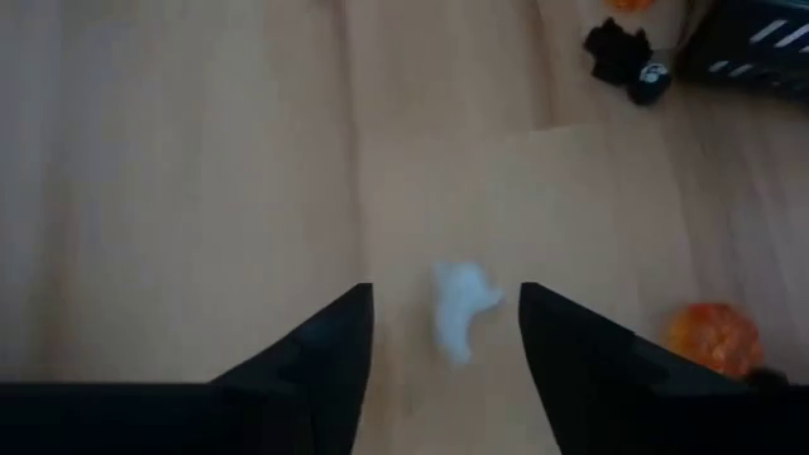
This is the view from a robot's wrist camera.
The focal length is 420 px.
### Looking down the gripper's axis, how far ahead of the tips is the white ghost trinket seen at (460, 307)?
Approximately 2.8 centimeters

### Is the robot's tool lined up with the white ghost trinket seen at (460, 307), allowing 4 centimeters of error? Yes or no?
Yes

